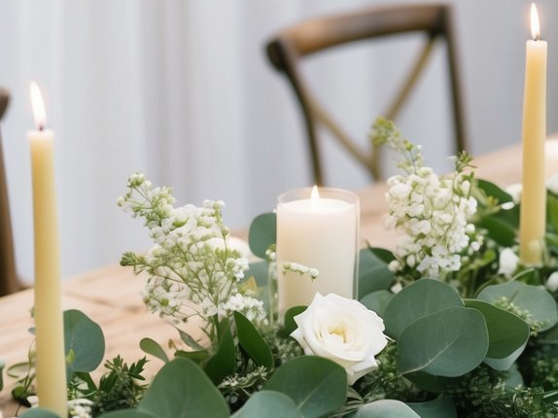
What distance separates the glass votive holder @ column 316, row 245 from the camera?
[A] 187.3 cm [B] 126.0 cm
[A] 187.3 cm
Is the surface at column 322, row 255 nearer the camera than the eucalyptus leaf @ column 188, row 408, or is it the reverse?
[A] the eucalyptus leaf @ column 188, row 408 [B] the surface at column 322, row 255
[A] the eucalyptus leaf @ column 188, row 408
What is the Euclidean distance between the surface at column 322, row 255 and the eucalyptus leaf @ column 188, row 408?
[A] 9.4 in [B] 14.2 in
[B] 14.2 in
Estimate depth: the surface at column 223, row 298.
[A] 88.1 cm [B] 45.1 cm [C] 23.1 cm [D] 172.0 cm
[D] 172.0 cm
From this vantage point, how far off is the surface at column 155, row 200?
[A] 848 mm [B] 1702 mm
[B] 1702 mm
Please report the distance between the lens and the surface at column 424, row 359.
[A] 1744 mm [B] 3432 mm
[A] 1744 mm
